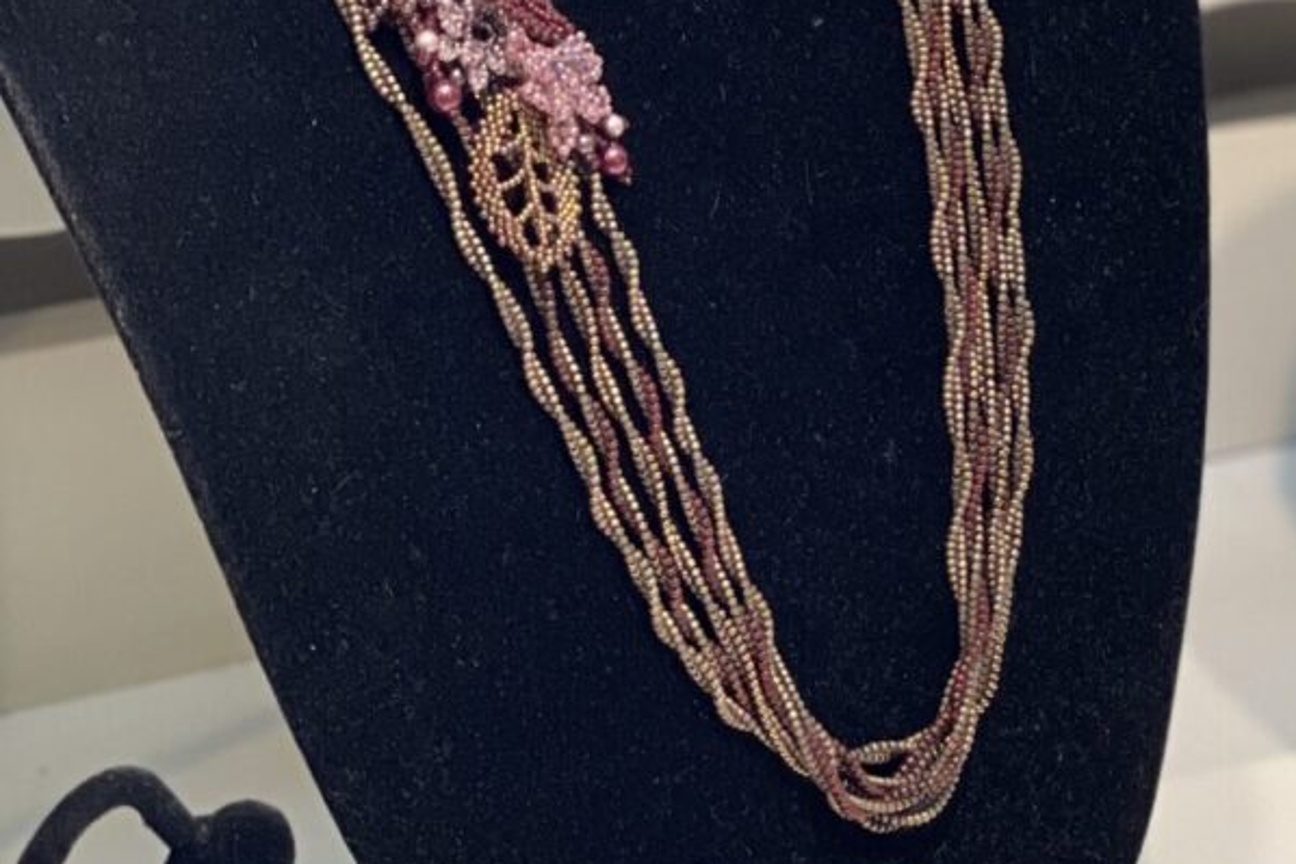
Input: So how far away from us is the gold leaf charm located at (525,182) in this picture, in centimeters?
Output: Roughly 81.5 cm.
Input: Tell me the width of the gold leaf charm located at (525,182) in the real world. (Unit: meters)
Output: Roughly 0.016 m.
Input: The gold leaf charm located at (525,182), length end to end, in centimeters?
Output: Roughly 2.7 cm.
